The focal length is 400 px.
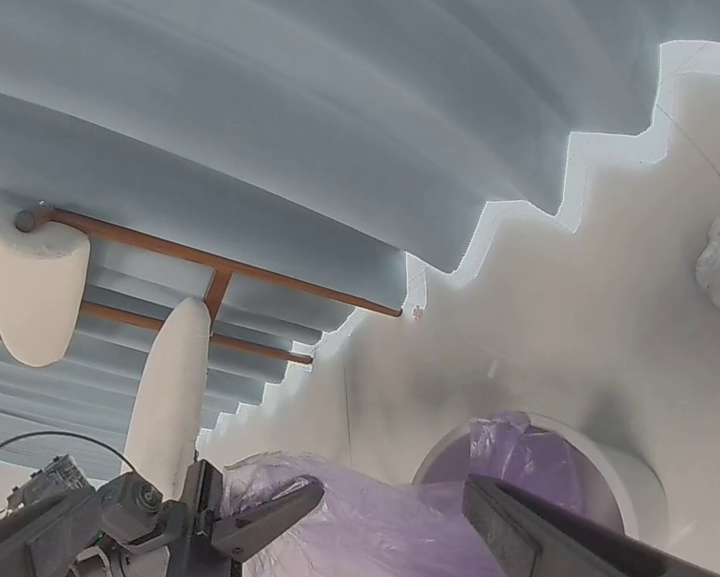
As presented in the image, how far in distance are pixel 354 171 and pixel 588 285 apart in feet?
1.23

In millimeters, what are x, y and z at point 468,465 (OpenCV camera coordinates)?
(110, 170, 367)

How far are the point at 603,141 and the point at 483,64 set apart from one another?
0.25 meters

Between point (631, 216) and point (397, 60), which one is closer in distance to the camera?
point (397, 60)

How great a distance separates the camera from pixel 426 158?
1.975 ft

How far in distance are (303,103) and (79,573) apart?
1.834 ft

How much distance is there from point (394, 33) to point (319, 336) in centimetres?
72.7

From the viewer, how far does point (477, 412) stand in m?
0.63

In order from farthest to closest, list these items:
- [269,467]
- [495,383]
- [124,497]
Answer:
[495,383] > [269,467] > [124,497]

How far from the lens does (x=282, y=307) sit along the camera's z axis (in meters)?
0.87

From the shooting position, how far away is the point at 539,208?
23.15 inches

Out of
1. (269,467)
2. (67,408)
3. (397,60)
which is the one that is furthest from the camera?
(67,408)

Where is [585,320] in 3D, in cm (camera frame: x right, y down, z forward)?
(31.9, 4.2, 53.1)

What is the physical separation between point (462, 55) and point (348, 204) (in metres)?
0.25

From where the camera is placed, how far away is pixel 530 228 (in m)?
0.65

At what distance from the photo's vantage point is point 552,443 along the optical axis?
11.77 inches

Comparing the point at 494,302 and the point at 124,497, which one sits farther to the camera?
the point at 494,302

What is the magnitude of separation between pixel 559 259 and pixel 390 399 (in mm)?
413

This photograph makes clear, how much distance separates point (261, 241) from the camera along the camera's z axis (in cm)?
64.3

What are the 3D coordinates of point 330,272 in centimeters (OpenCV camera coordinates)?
(-5.3, -3.0, 71.9)

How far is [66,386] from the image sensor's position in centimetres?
106.2

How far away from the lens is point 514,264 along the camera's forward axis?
657mm

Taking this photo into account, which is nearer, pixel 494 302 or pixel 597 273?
pixel 597 273
